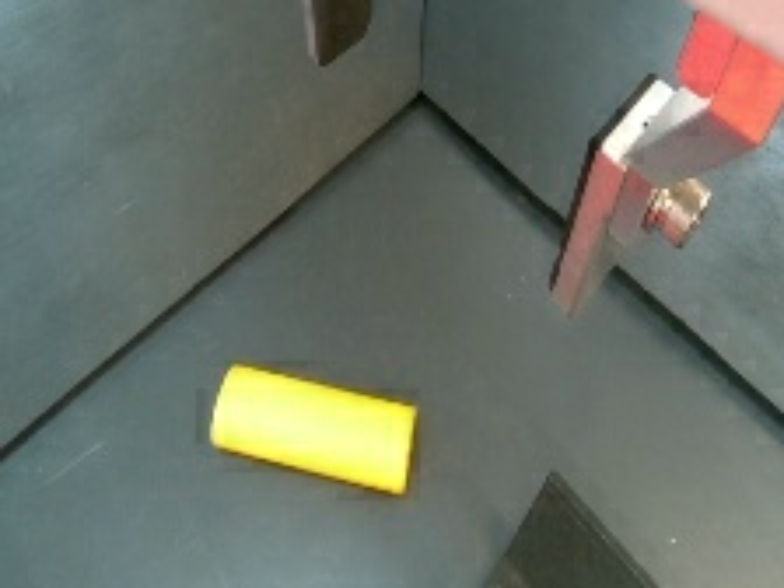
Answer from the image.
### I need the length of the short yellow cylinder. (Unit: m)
about 0.102 m

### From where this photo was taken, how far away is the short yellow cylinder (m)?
about 0.272 m

